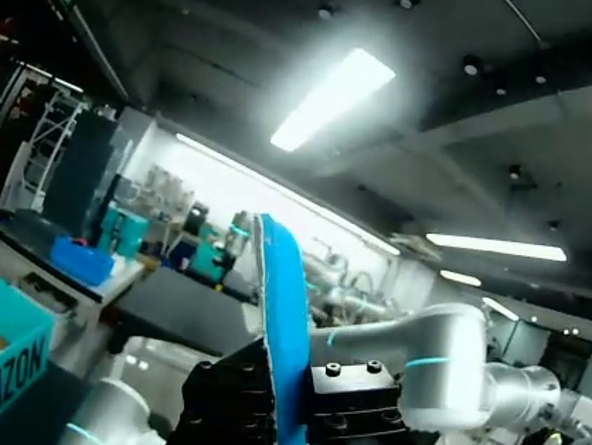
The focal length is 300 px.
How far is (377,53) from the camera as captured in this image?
84.02 inches

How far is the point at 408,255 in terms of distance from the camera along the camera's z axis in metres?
5.229

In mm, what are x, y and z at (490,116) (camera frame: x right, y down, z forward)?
(1437, -788, 1773)

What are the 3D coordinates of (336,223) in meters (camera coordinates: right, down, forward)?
(0.699, 0.012, 5.159)

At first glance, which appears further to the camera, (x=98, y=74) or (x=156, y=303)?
(x=98, y=74)

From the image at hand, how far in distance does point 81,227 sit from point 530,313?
7155 millimetres

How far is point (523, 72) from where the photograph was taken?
1.448 m

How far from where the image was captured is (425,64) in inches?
78.39

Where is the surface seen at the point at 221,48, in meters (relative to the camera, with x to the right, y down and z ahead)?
(-0.821, -1.956, 2.887)

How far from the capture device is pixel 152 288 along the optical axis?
1.684 meters

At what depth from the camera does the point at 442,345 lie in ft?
1.078

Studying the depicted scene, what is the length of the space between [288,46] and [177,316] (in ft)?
8.177

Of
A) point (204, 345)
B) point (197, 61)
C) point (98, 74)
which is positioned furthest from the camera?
point (98, 74)

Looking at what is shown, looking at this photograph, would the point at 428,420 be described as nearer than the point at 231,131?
Yes

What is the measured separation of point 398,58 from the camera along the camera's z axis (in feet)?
6.837

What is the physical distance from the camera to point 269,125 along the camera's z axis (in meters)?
4.055

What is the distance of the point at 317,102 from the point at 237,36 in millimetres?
1244

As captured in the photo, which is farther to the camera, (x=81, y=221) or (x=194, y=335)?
(x=81, y=221)

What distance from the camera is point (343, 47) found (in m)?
2.254

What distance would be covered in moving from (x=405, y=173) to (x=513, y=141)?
1.593 m

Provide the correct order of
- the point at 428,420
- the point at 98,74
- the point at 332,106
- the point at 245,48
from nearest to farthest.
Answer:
the point at 428,420 < the point at 332,106 < the point at 245,48 < the point at 98,74

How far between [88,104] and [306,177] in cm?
392.2

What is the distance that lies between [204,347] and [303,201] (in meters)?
3.890
